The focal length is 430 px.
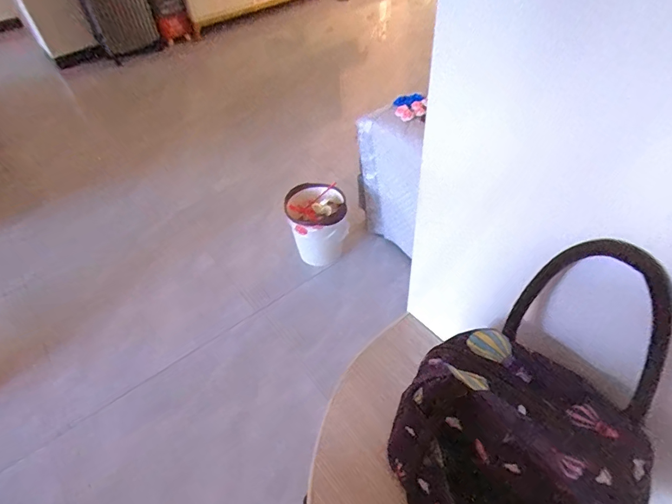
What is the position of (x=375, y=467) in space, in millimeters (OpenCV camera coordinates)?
(47, 255, 499)

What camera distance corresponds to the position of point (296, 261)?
74.41 inches

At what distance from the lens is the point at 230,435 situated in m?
1.525

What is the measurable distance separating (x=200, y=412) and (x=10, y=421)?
0.651 metres

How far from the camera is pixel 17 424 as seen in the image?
150.5cm

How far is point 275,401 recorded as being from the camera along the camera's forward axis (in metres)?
1.574

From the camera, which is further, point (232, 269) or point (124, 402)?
point (232, 269)

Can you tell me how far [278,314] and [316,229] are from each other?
15.79 inches

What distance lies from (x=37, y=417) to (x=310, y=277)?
111.2cm

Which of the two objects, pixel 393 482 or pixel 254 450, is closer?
pixel 393 482

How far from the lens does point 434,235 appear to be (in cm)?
54.7

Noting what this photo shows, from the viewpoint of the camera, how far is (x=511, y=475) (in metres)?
0.347

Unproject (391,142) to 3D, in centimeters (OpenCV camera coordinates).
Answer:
(22.7, -44.5, 173.5)

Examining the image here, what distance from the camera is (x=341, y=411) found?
54.7 cm

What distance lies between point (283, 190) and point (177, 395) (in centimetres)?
156.9

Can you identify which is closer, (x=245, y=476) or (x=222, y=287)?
(x=245, y=476)

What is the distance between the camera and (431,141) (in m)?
0.441

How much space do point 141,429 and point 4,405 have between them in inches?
20.03

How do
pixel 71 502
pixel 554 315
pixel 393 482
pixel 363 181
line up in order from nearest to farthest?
1. pixel 554 315
2. pixel 393 482
3. pixel 71 502
4. pixel 363 181

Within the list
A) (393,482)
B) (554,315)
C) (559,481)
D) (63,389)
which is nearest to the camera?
(559,481)

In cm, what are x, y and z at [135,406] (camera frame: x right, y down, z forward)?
(-71.8, 55.3, 153.8)

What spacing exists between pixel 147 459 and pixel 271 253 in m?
0.911

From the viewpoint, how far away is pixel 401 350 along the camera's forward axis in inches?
22.93
